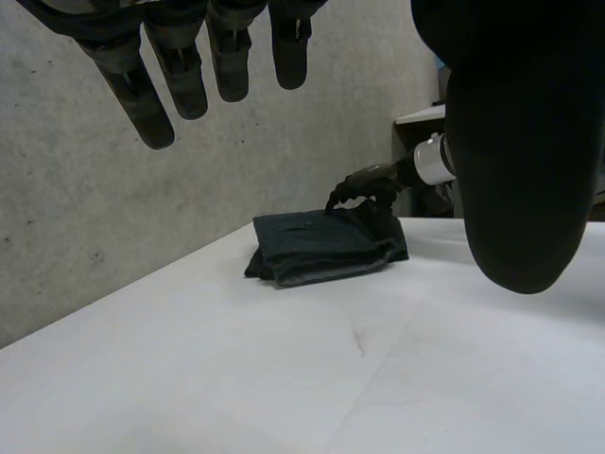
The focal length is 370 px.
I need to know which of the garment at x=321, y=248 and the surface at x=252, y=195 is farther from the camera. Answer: the surface at x=252, y=195
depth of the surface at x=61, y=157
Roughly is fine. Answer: 62 centimetres
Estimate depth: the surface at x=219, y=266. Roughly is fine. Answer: 71 centimetres
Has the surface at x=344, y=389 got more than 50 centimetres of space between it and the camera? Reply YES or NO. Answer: NO
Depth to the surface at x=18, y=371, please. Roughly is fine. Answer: 48 centimetres
